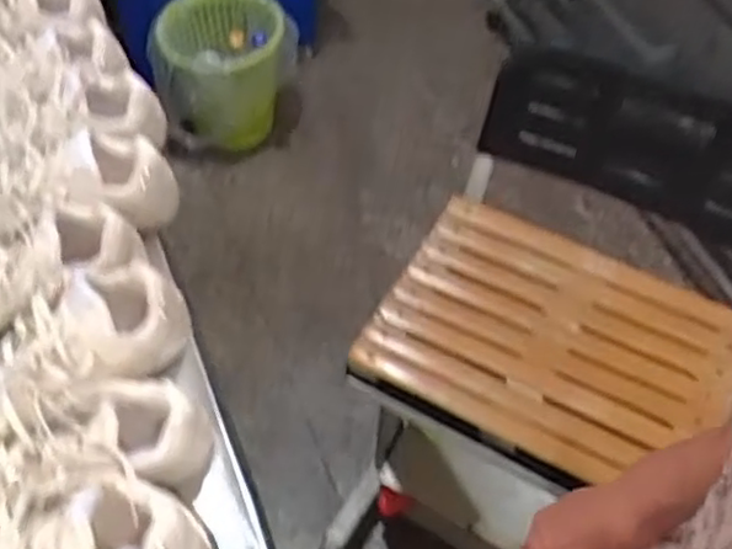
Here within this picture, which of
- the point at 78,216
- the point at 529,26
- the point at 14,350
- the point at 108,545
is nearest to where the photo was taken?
the point at 108,545

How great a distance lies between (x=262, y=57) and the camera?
2.12 meters

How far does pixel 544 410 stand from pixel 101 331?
0.50 meters

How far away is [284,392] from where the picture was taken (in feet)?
5.60

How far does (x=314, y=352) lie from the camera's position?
176.6 cm

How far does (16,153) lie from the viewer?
2.978 feet

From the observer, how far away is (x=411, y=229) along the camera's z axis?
6.965 ft

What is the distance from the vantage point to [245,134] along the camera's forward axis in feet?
7.94

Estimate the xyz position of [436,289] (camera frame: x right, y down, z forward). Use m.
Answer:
(0.084, 0.021, 1.040)

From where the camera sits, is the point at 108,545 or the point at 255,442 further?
the point at 255,442

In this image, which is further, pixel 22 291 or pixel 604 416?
pixel 604 416

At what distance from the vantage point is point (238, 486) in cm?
71.1

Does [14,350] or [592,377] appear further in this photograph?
[592,377]

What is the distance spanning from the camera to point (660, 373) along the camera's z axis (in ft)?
3.19

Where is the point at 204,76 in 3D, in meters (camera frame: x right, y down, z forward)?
(-0.429, -0.514, 2.171)

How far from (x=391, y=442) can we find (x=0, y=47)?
0.85 metres

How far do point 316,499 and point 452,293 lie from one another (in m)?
0.72

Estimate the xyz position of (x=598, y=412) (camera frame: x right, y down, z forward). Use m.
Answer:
(0.256, 0.157, 0.942)

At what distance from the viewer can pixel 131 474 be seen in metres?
0.64

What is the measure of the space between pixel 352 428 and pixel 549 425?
2.647 feet

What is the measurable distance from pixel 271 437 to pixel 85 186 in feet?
3.01

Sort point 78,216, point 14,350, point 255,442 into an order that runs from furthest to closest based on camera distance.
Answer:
point 255,442 → point 78,216 → point 14,350

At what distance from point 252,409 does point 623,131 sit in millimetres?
937
